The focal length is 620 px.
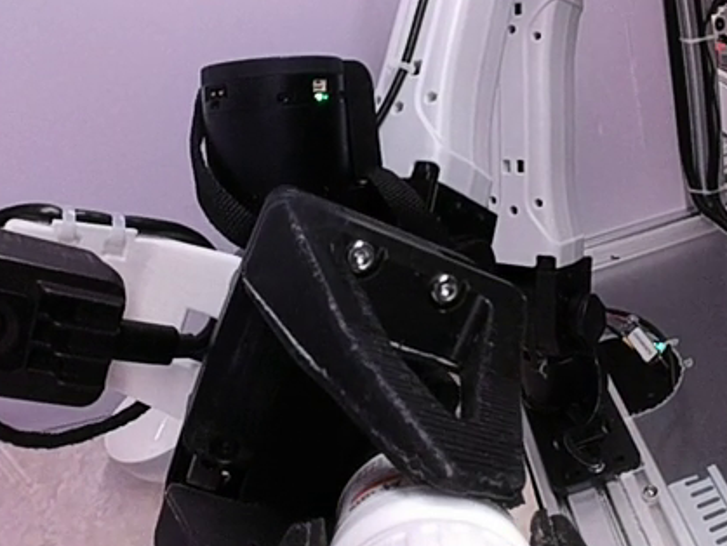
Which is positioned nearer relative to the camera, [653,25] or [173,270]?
[173,270]

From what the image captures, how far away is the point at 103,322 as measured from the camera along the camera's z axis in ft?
0.430

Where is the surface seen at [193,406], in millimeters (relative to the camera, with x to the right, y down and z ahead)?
(-42, 33, 146)

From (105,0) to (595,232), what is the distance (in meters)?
0.570

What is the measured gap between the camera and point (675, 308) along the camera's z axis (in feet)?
1.723

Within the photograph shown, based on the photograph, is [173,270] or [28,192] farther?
[28,192]

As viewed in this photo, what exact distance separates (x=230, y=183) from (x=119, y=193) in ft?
1.504

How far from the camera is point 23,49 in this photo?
528mm

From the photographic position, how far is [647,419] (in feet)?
1.435

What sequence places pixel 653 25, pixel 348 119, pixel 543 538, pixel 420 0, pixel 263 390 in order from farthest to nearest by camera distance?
pixel 653 25 → pixel 420 0 → pixel 348 119 → pixel 263 390 → pixel 543 538

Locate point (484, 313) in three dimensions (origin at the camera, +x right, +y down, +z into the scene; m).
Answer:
(0.024, 0.008, 0.120)

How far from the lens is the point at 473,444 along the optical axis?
0.088m

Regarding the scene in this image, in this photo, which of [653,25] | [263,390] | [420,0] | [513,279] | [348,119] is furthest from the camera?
[653,25]

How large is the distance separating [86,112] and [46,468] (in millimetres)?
399

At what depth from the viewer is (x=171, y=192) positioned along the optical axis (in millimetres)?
616

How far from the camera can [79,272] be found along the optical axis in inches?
5.01

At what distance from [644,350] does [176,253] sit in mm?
449

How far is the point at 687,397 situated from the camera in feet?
1.435

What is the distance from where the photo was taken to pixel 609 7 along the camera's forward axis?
1.743 feet

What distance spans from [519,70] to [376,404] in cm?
32.4

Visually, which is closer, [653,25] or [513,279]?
[513,279]

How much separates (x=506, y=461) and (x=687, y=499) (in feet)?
1.197

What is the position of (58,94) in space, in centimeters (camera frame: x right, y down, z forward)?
(-31.3, -17.5, 55.5)
